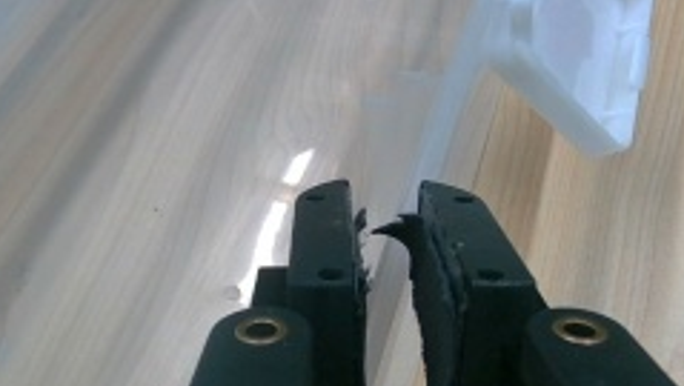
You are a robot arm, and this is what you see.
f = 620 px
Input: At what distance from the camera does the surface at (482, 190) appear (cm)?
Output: 22.9 centimetres
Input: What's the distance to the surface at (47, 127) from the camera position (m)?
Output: 0.280 metres
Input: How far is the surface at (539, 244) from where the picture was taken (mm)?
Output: 213 millimetres
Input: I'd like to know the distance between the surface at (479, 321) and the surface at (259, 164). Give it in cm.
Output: 18.0 centimetres
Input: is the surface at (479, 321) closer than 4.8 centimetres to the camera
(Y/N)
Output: N
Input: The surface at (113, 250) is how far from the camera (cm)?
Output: 23.6 centimetres
